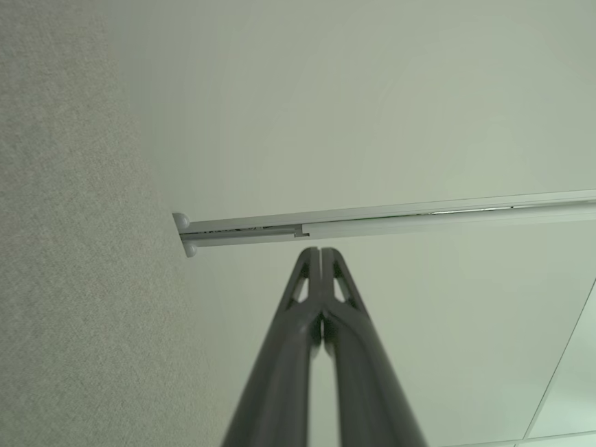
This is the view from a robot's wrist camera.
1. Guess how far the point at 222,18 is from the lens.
23.2 inches
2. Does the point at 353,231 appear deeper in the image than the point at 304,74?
yes
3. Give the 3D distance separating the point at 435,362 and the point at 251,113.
32.2 inches
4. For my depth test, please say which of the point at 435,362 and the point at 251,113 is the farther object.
the point at 435,362
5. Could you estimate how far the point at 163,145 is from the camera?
27.4 inches
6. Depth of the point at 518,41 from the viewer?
21.1 inches
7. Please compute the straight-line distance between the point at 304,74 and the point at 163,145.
12.3 inches
